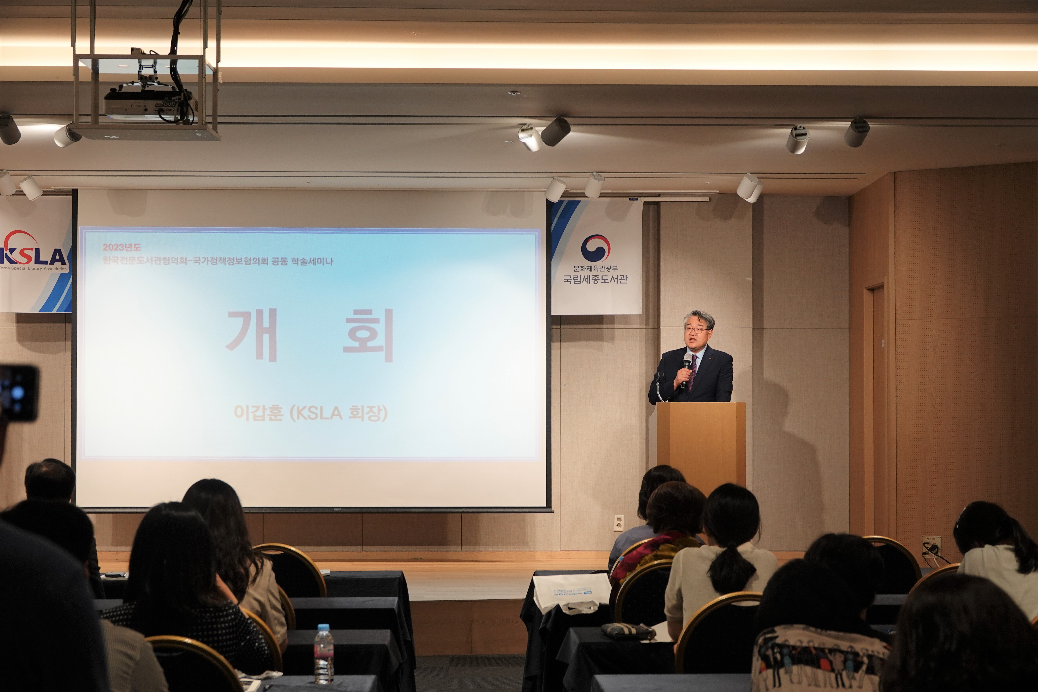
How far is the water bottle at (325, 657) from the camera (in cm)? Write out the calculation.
Edges: (324, 623), (323, 684)
Physical span ≈ 17.5 cm
Span in pixels = √((324 − 323)² + (684 − 623)²) = 61 px
Focal length ≈ 2070 px
Depth = focal length × physical span / span in pixels = 2070 × 17.5 / 61 = 593.9 cm
